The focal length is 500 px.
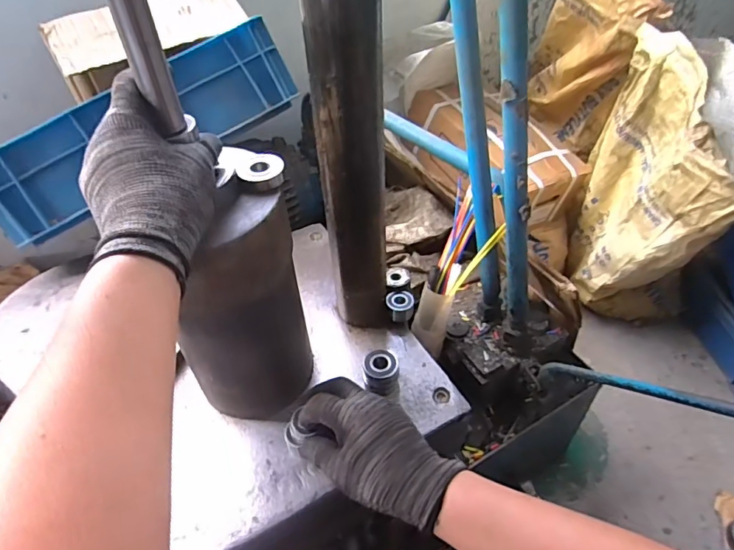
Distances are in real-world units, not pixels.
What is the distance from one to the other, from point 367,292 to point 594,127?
813mm

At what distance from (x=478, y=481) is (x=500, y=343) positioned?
0.31 m

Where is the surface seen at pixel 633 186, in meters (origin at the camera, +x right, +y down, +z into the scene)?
(0.516, -0.172, 0.963)

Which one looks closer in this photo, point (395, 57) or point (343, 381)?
point (343, 381)

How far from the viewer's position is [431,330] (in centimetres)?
68.7

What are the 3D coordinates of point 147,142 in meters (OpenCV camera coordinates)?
(-0.145, -0.087, 0.329)

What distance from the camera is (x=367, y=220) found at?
1.753 feet

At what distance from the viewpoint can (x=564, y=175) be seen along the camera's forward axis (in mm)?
1052

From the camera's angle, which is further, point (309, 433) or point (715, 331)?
point (715, 331)

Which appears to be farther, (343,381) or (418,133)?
(418,133)

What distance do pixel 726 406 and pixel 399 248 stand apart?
1.638 ft

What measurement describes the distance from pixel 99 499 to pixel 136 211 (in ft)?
0.55

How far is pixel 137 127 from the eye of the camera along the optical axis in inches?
13.13

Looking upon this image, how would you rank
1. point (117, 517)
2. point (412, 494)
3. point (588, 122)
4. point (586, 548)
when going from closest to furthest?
point (117, 517) < point (586, 548) < point (412, 494) < point (588, 122)

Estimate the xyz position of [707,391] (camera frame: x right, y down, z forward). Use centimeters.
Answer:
(74.7, 25.6, 108.9)

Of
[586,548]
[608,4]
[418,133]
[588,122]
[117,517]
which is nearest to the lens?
[117,517]

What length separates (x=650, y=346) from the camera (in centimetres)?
115.4

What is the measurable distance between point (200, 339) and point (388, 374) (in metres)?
0.20

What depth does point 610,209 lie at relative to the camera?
3.387 ft

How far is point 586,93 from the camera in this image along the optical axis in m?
1.09

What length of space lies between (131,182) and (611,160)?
3.106 feet

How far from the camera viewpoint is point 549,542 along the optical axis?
0.36 metres

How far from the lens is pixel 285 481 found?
0.50 meters
